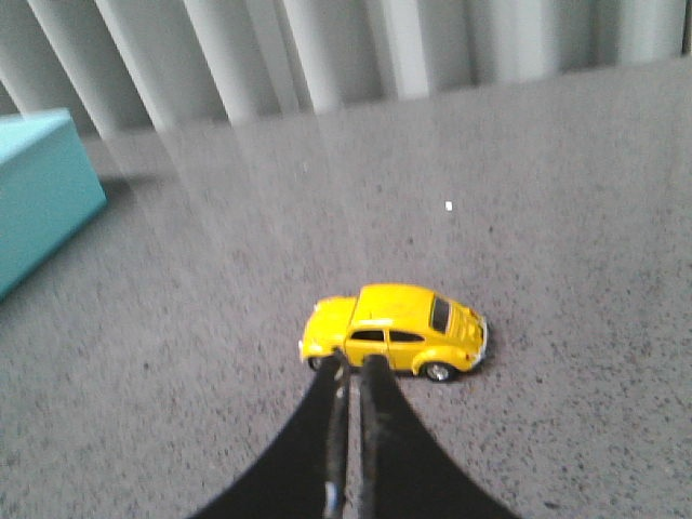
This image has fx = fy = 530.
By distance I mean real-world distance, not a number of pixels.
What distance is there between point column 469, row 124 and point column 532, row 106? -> 6.5 centimeters
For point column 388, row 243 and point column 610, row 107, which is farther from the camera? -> Point column 610, row 107
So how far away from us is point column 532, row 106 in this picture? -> 53.8 centimeters
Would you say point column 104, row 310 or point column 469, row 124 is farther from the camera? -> Point column 469, row 124
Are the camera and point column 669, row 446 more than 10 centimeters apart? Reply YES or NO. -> YES
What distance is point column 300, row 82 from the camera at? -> 68.5 centimeters
